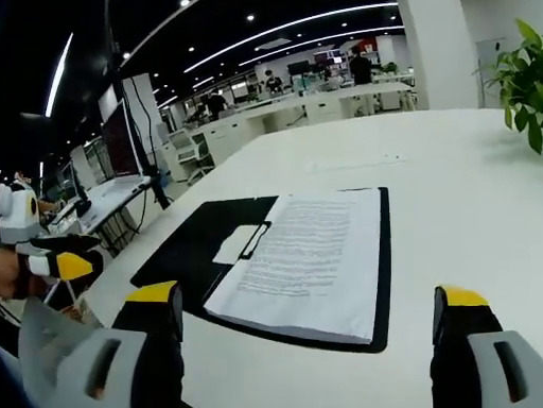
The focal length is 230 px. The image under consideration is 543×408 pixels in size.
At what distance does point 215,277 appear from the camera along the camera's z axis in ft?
1.120

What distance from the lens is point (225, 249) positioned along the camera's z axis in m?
0.400

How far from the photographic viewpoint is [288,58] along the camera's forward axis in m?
5.274

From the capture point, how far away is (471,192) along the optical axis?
11.09 inches

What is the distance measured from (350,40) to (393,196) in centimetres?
670.1

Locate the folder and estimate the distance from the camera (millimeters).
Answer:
[184,240], 481 millimeters

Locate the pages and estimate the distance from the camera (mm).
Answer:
[311,252], 308 mm

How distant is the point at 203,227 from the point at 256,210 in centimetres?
13.2

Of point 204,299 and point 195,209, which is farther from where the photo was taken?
point 195,209

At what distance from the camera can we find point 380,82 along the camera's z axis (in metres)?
3.733

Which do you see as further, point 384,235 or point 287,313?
point 384,235

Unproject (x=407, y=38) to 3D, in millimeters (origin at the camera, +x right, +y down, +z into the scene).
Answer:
(1681, -2148, 1902)

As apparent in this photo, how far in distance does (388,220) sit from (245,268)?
233mm

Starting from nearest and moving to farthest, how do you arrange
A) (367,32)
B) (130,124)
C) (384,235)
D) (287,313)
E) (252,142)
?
(287,313)
(384,235)
(130,124)
(252,142)
(367,32)

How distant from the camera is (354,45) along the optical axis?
4881 millimetres

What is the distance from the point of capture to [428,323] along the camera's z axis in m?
0.161

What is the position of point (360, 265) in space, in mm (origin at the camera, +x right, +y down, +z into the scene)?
(108, 77, 255)

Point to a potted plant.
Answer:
[539,81]

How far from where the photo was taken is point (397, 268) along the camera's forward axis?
0.782ft

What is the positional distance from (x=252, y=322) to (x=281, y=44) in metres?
6.588
